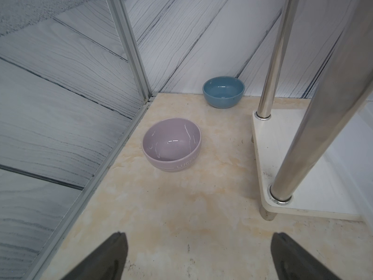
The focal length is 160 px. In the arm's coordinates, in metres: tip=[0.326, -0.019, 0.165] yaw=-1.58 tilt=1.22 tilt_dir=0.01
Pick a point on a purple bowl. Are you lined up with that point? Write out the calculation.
Purple bowl: pixel (172, 144)
Where the gripper would land, going straight down: (201, 274)
Offset right in the image ~ -0.054 m
Offset up in the image ~ 0.207 m
Image right, in the arm's axes = (cos(yaw), sin(yaw)) = (cos(-1.58), sin(-1.58)) = (-0.009, -1.000)
Image up, in the arm's axes = (-sin(yaw), cos(yaw)) = (1.000, -0.009)
Move = offset right * image right + offset up * image up = -0.054 * (-0.009, -1.000) + 0.207 * (1.000, -0.009) = (0.207, 0.052) m
Target = tip + move = (0.326, -0.019) + (0.207, 0.052) = (0.533, 0.033) m
Distance to move = sqrt(0.207**2 + 0.052**2) = 0.213 m
Lined up (within 0.02 m)? 0.213 >= 0.02, so no
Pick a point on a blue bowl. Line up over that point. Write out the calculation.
Blue bowl: pixel (222, 92)
Where the gripper would land, going straight down: (201, 274)
Offset right in the image ~ 0.080 m
Offset up in the image ~ 0.412 m
Image right, in the arm's axes = (cos(yaw), sin(yaw)) = (cos(-1.58), sin(-1.58)) = (-0.009, -1.000)
Image up, in the arm's axes = (-sin(yaw), cos(yaw)) = (1.000, -0.009)
Move = offset right * image right + offset up * image up = 0.080 * (-0.009, -1.000) + 0.412 * (1.000, -0.009) = (0.411, -0.084) m
Target = tip + move = (0.326, -0.019) + (0.411, -0.084) = (0.737, -0.103) m
Distance to move = sqrt(0.411**2 + (-0.084)**2) = 0.419 m
Lined up before moving (within 0.02 m)? 0.419 >= 0.02, so no
